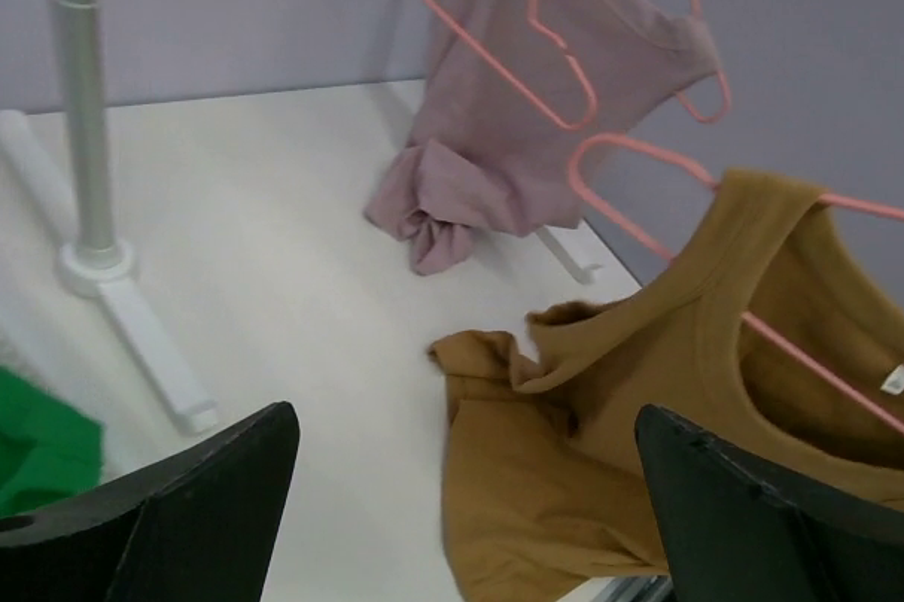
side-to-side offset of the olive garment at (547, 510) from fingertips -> 0.066 m right.
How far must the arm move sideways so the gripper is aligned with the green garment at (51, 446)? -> 0.237 m left.
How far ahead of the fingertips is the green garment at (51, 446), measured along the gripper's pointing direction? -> 0.082 m.
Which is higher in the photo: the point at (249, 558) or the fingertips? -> The fingertips.
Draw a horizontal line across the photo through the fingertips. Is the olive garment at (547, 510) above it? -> No.
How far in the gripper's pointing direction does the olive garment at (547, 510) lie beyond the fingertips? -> 0.160 m.
